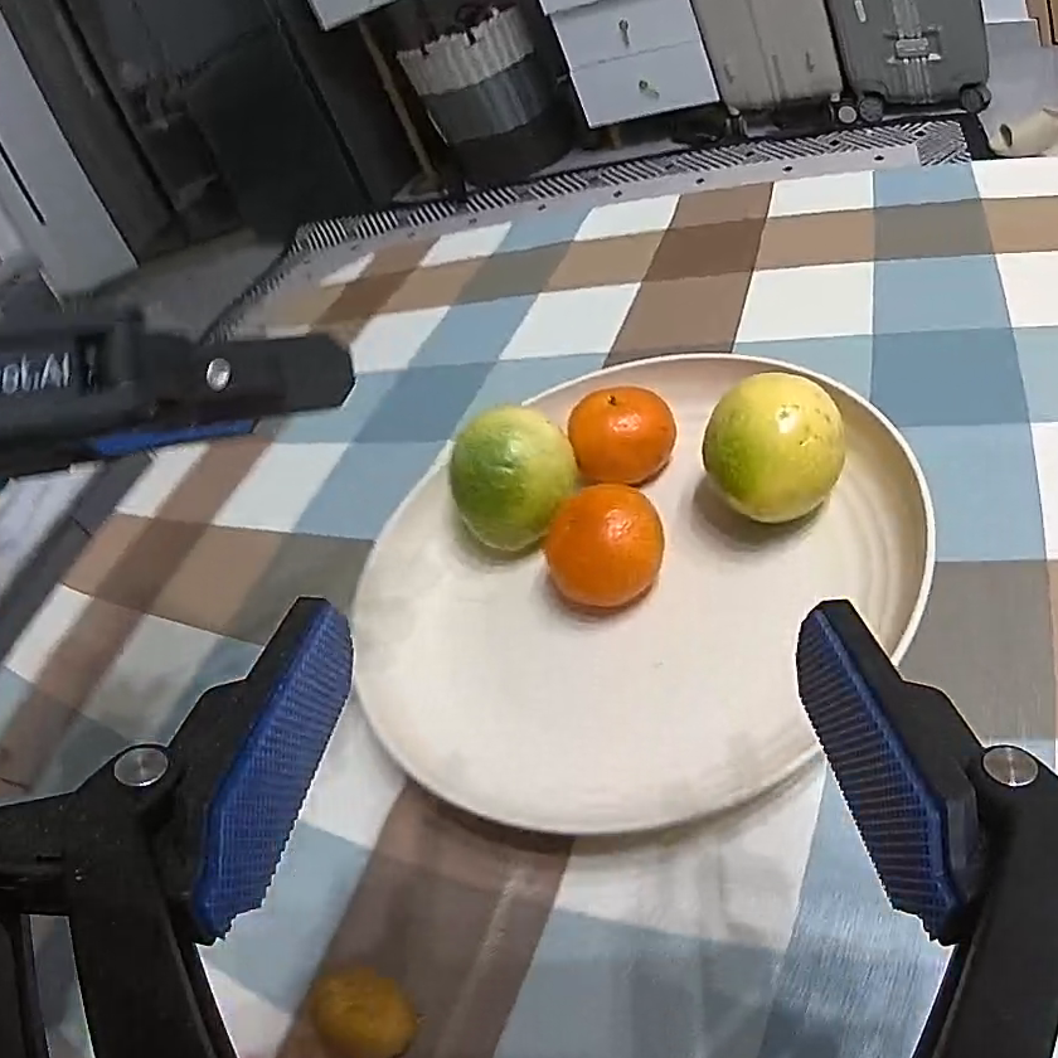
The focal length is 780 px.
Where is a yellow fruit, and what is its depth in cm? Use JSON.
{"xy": [362, 1014], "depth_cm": 15.6}
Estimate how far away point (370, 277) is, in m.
0.60
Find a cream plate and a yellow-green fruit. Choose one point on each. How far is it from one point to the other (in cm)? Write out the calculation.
Cream plate: pixel (601, 731), depth ≈ 22.9 cm
Yellow-green fruit: pixel (773, 446), depth ≈ 24.4 cm
Offset across the image ≈ 10.5 cm
Depth offset = 24.4 - 22.9 = 1.5 cm
Straight-line distance = sqrt(offset across the image^2 + depth offset^2) = sqrt(10.5^2 + 1.5^2) = 10.6 cm
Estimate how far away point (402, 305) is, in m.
0.53
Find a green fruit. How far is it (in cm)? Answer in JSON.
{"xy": [513, 477], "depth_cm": 28.3}
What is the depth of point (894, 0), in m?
1.65
